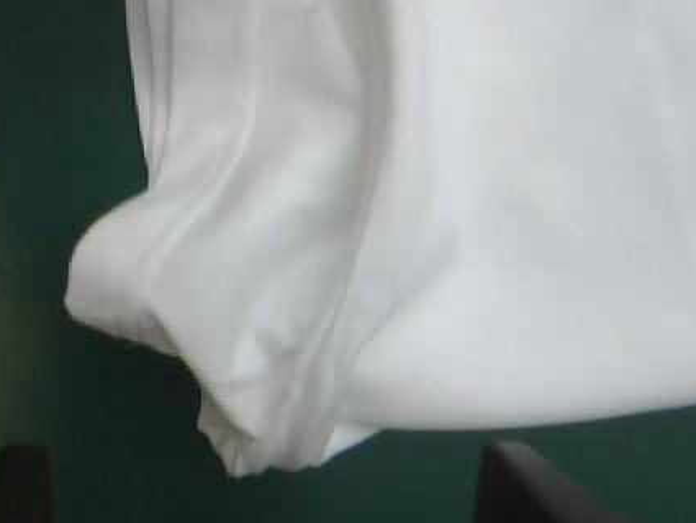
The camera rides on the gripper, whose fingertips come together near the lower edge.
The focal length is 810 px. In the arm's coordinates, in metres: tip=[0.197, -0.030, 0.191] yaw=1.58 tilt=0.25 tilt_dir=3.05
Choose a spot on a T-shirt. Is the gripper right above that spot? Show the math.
T-shirt: at (470, 176)
Spot straight below the gripper: (259, 387)
Error right in the image ≈ 0.061 m
Error up in the image ≈ 0.048 m
Image right, in the arm's axes = (cos(yaw), sin(yaw)) = (cos(1.58), sin(1.58)) = (-0.009, 1.000)
Image up, in the arm's axes = (-sin(yaw), cos(yaw)) = (-1.000, -0.009)
Move = error right × image right + error up × image up = 0.061 × (-0.009, 1.000) + 0.048 × (-1.000, -0.009) = (-0.049, 0.061) m
Goal = tip + move = (0.197, -0.030) + (-0.049, 0.061) = (0.148, 0.031) m
Distance to move = √((-0.049)² + 0.061²) = 0.078 m
Lined up (within 0.02 m)? 0.078 ≥ 0.02, so no
